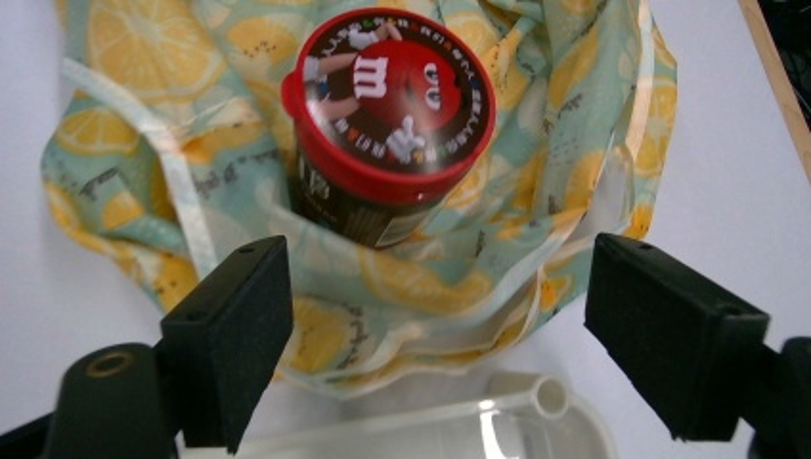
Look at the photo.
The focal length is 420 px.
Question: is the red candy tin thinner than 46 mm across
A: No B: Yes
Answer: A: No

